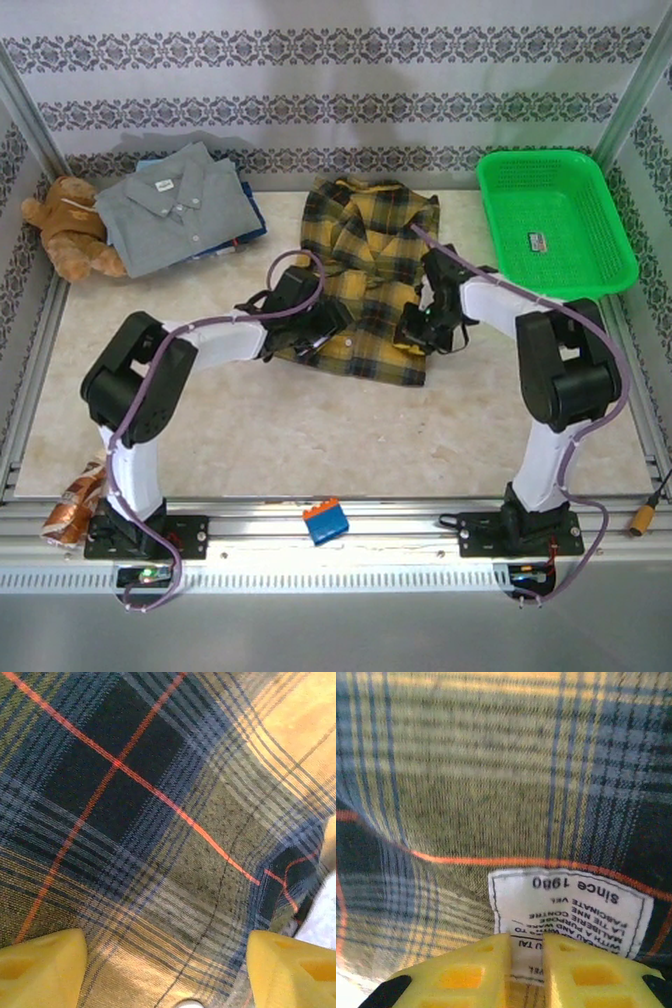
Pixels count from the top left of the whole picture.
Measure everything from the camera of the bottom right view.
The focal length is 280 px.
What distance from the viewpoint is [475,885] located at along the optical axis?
77mm

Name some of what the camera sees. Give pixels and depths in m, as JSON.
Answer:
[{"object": "plaid", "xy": [512, 776], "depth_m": 0.062}]

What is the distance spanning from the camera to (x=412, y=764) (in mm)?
68

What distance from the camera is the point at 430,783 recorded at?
67mm

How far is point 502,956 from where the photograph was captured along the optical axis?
2.90 inches

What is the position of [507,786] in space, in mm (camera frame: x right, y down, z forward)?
(1, -12, 63)

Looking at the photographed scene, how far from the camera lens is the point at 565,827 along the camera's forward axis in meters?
0.065

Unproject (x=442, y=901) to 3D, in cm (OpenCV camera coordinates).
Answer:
(-1.9, 1.9, 8.7)

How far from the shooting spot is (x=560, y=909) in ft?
0.243

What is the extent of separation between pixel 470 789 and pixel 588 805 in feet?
0.090

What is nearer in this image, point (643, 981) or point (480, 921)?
point (643, 981)

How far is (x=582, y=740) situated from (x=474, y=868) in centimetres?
4.1

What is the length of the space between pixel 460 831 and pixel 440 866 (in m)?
0.014

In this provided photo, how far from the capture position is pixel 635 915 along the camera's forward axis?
0.067 metres

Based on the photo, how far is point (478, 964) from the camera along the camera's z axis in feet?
0.232

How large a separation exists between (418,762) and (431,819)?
1.4 centimetres
